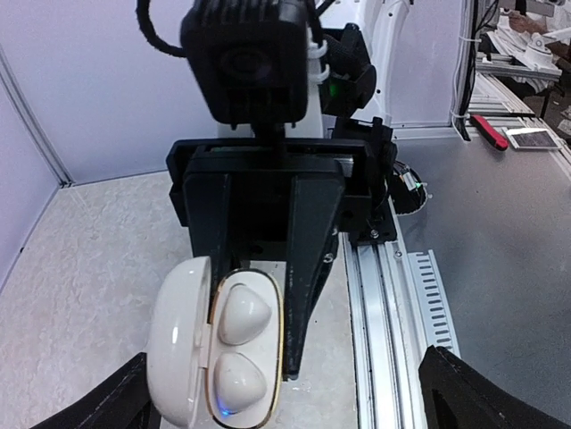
wrist frame vert delta from the tool axis to the earbud at (x=246, y=313) (mm; use signs: + is down): -22
